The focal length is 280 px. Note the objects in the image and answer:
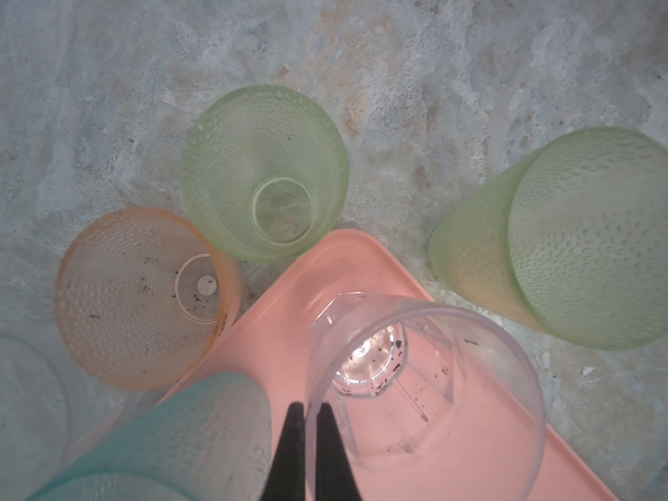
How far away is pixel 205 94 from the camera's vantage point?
20.3 cm

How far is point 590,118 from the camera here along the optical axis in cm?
22.1

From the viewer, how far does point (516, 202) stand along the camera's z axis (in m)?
0.108

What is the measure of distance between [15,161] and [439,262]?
306 millimetres

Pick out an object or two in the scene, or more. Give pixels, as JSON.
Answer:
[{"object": "clear glass", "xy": [419, 390]}]

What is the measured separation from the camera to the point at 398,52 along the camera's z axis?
21.4 centimetres

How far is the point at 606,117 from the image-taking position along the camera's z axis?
0.729 feet

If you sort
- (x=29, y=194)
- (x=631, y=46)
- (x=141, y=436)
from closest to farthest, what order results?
(x=141, y=436)
(x=29, y=194)
(x=631, y=46)

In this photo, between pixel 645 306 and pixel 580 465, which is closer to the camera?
pixel 645 306

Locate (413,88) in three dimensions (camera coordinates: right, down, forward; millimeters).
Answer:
(57, -111, 213)

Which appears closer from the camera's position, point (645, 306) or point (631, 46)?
point (645, 306)

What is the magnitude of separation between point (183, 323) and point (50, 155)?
15.3 cm

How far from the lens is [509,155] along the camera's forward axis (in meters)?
0.216

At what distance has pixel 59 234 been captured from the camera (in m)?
0.190

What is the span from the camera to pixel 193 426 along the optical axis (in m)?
0.103

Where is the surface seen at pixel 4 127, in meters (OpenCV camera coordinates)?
(-0.240, -0.084, 0.190)

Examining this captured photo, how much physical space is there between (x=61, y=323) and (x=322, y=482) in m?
0.127

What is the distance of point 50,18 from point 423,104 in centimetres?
28.2
